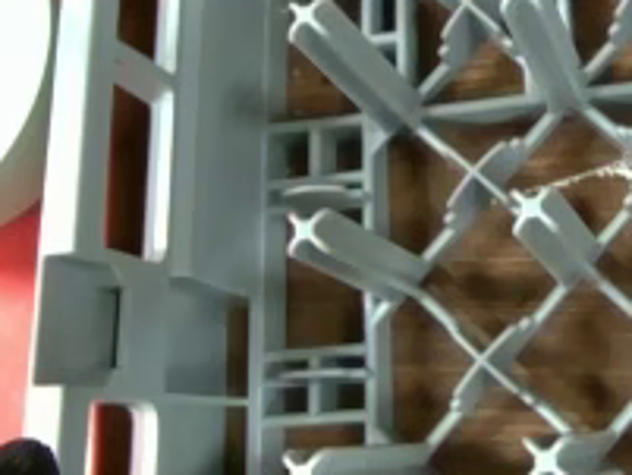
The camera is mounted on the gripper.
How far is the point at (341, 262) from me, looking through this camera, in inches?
I'd estimate 10.1 inches.
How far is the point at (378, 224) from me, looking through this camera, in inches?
I'd estimate 12.5 inches.
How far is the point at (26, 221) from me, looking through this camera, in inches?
I'd estimate 15.0 inches.
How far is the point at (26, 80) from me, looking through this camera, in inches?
I'd estimate 15.4 inches.
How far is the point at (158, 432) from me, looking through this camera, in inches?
I'd estimate 10.9 inches.
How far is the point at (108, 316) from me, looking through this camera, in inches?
I'd estimate 10.3 inches.
